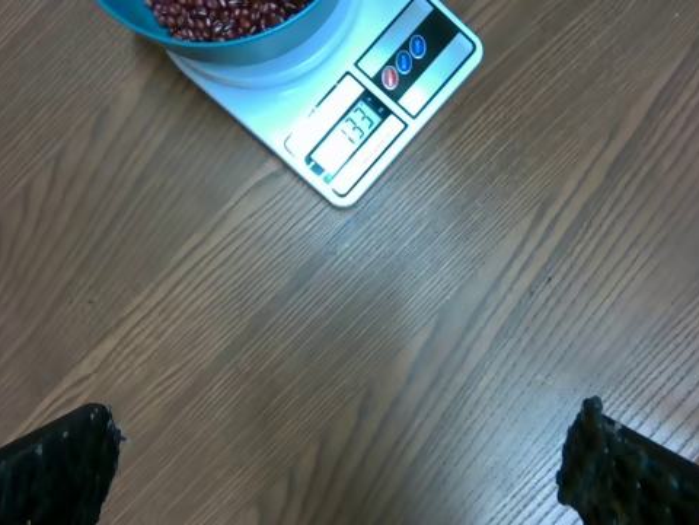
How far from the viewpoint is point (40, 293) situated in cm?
34.2

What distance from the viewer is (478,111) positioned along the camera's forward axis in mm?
338

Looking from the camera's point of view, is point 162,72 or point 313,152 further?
point 162,72

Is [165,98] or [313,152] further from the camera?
[165,98]

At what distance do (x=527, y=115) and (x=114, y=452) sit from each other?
33.1 cm

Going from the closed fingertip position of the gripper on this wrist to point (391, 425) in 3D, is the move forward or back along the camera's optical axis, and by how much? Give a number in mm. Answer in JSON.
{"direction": "forward", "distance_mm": 234}

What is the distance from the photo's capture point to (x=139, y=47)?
349 mm

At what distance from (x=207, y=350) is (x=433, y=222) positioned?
184mm

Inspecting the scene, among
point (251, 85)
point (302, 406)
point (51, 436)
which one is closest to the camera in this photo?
point (51, 436)

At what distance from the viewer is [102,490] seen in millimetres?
91

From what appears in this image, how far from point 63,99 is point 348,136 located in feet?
0.715

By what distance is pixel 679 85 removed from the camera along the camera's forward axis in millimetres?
334

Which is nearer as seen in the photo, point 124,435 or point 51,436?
point 51,436

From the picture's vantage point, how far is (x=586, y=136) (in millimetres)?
335

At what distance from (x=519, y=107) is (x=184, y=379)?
0.308 metres

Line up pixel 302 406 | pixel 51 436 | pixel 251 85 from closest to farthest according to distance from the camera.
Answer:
pixel 51 436 → pixel 251 85 → pixel 302 406

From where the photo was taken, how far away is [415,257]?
334mm

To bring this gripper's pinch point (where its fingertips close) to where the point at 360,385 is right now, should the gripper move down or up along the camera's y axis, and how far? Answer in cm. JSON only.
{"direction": "down", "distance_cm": 5.2}

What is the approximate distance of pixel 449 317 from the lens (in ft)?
1.088

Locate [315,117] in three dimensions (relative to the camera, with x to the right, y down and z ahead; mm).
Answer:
(-23, -98, 320)

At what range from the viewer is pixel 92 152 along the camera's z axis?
34.6 cm

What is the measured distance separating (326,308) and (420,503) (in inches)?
5.90

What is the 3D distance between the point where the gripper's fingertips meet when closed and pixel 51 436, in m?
0.051

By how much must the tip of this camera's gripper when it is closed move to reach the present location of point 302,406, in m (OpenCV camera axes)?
(-0.032, 0.067, 0.236)

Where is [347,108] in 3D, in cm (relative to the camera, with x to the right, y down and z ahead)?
(-0.1, -10.4, 32.1)

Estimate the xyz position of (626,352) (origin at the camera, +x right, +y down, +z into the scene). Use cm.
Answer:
(19.2, 6.2, 32.5)

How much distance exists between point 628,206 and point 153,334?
34.8 cm
